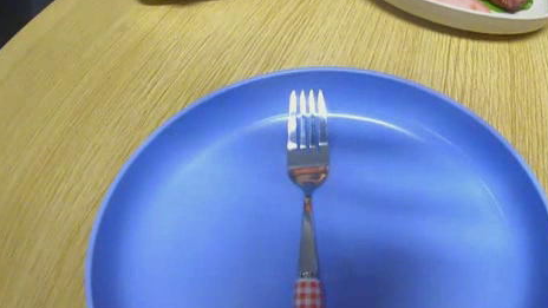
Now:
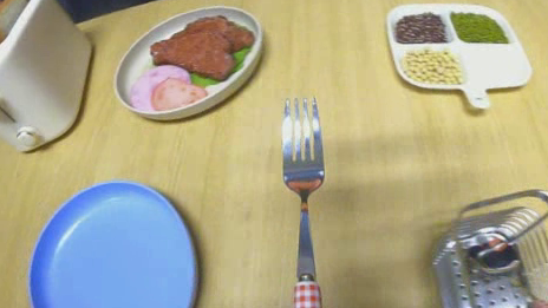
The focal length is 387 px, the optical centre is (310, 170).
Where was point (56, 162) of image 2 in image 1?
[199, 26]
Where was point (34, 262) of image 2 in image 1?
[114, 173]
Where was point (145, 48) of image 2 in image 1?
out of view
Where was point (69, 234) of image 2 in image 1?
[212, 139]
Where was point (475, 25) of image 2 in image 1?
out of view
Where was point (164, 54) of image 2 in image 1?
out of view
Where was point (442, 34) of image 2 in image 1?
out of view
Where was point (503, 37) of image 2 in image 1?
out of view
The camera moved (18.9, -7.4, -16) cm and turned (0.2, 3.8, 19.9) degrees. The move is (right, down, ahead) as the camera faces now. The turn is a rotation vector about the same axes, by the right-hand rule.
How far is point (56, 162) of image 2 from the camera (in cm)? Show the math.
In image 1: (199, 26)
Lens distortion: too large to triangulate
Depth ≈ 42.1 cm
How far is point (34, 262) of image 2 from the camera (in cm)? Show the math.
In image 1: (114, 173)
Lens distortion: too large to triangulate
Depth ≈ 31.2 cm
